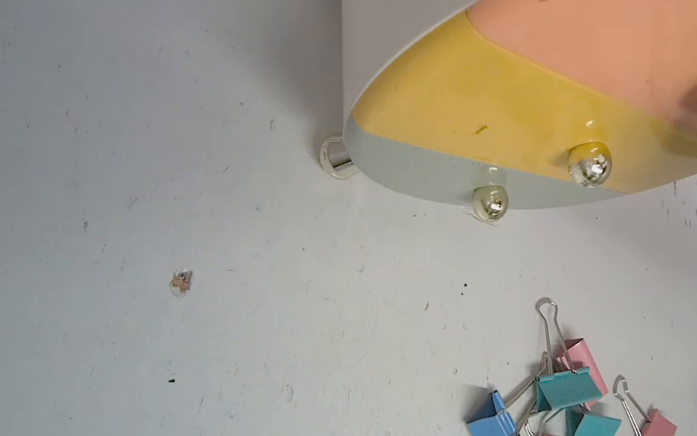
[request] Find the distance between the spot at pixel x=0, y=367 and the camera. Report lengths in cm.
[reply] About 24.5 cm.
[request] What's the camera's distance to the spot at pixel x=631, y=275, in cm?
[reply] About 45.9 cm.
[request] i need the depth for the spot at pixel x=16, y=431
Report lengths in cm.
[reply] About 24.3 cm.
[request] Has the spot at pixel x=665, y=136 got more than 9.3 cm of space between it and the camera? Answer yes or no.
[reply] Yes.
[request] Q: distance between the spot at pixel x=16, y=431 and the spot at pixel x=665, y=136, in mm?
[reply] About 310 mm.
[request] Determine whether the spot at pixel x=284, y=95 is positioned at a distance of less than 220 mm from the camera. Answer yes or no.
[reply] No.
